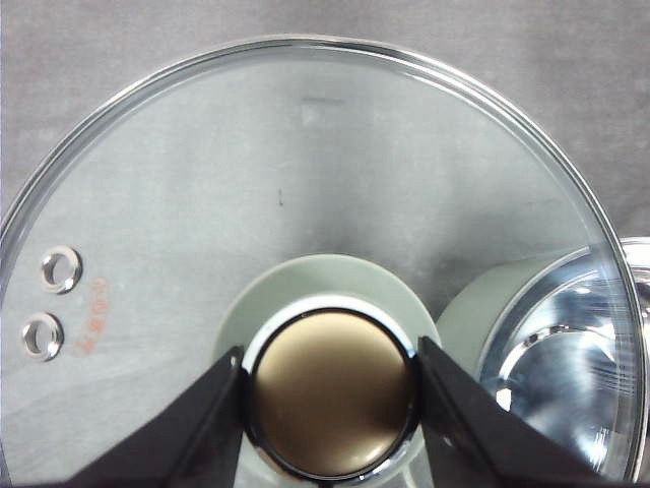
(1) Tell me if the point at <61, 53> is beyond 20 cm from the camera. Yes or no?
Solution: yes
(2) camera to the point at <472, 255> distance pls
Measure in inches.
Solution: about 16.7 in
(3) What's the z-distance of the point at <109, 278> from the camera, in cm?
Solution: about 40.4 cm
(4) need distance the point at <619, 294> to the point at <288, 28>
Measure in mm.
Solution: about 395 mm
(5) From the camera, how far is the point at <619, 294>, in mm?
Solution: about 188 mm
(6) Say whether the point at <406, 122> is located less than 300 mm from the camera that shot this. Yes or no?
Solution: no
